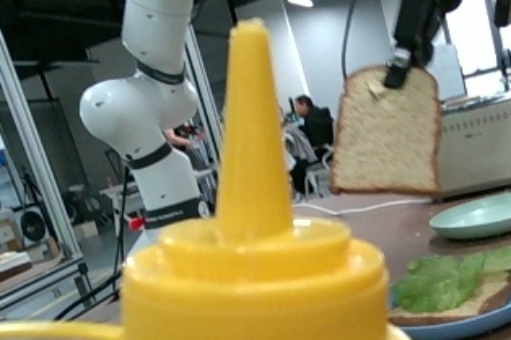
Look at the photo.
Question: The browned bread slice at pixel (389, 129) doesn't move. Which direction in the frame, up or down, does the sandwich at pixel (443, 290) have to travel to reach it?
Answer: up

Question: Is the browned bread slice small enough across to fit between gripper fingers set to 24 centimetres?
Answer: Yes

